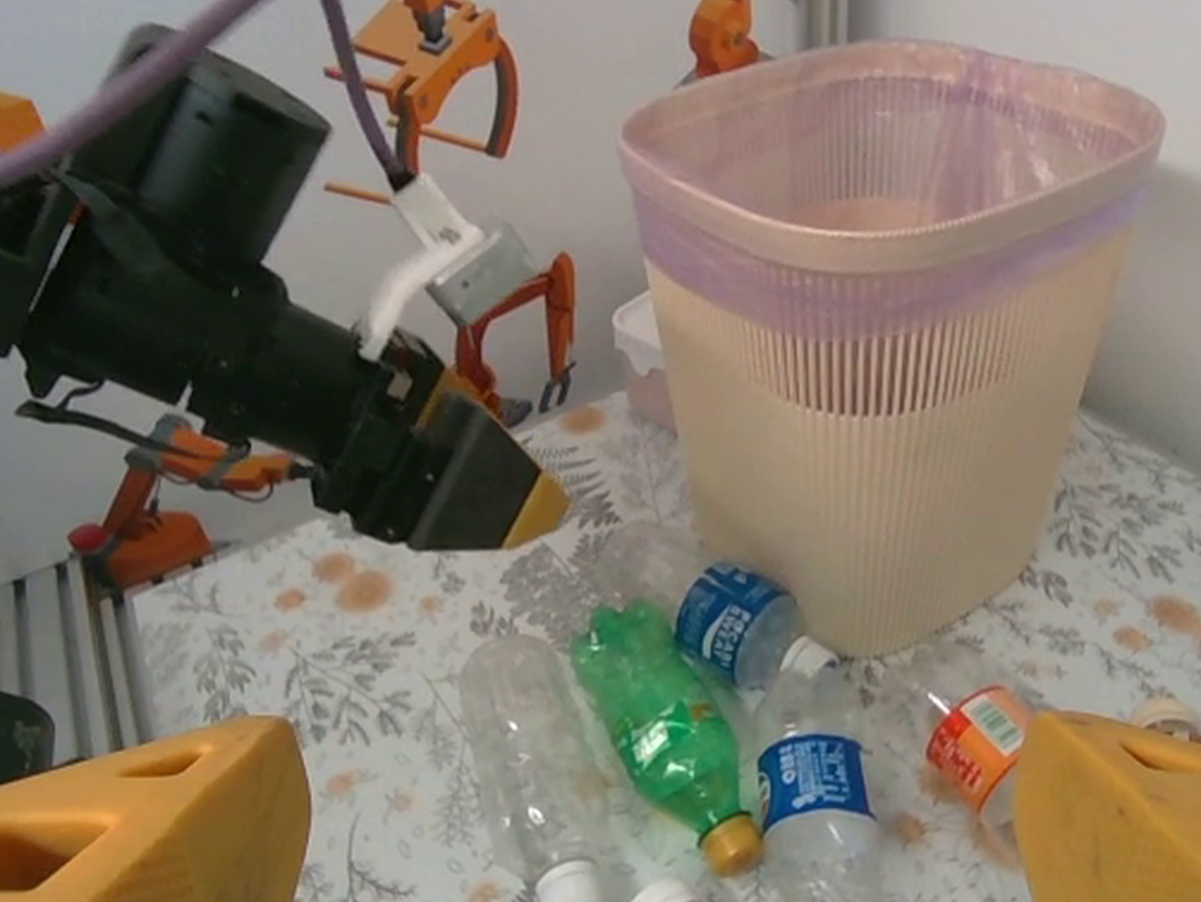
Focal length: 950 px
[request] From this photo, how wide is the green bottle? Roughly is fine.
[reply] 56 millimeters
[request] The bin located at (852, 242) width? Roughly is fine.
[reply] 249 millimeters
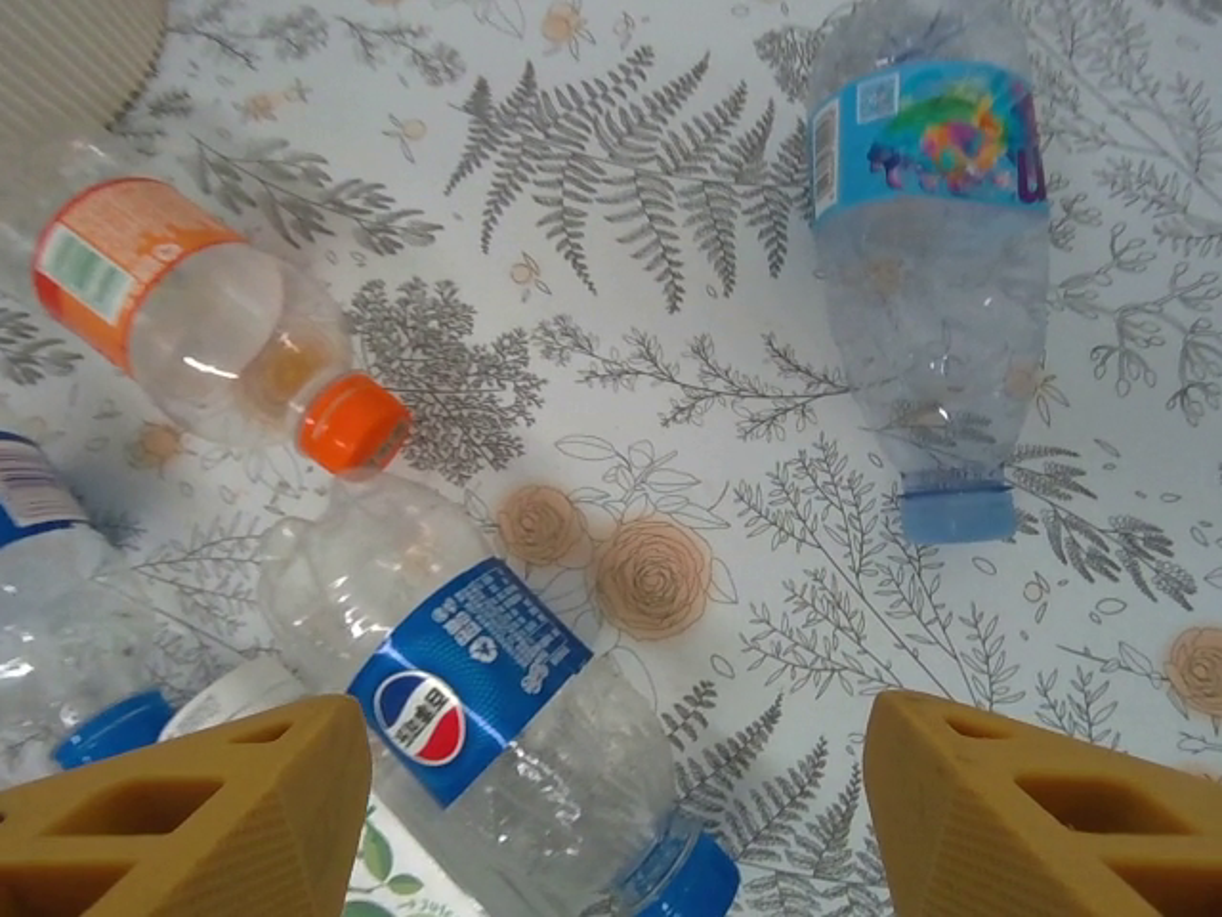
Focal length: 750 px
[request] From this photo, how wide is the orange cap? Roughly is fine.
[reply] 28 millimeters
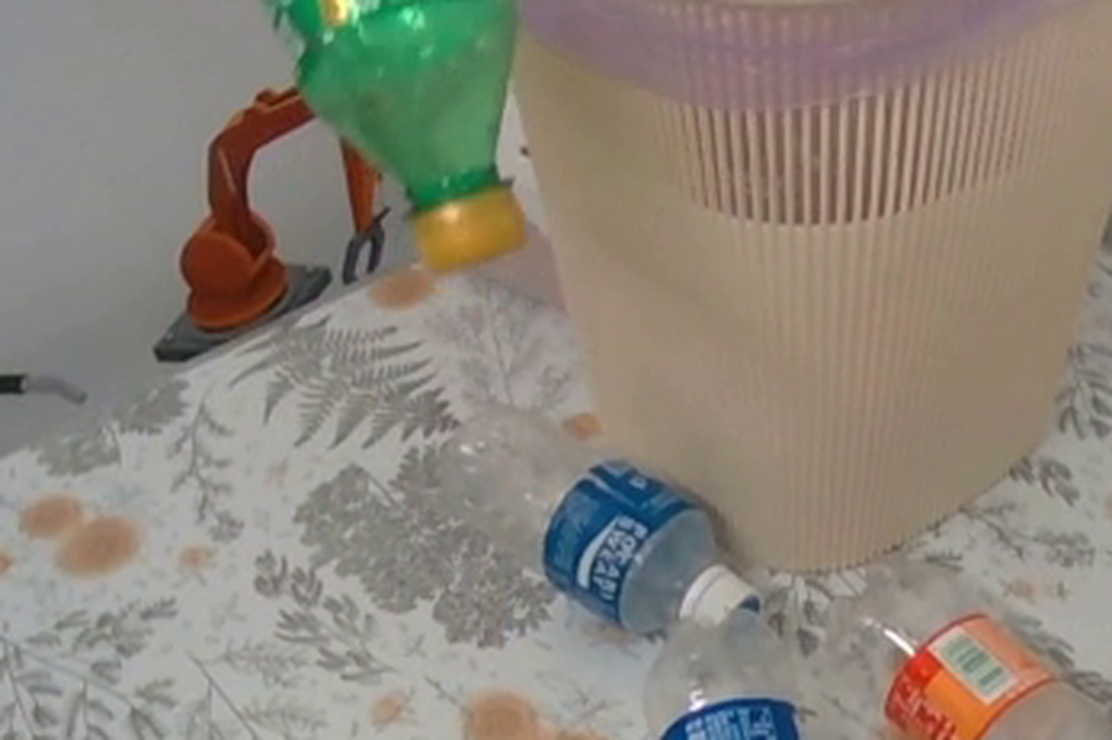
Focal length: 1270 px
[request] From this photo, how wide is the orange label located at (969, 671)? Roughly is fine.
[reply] 51 millimeters
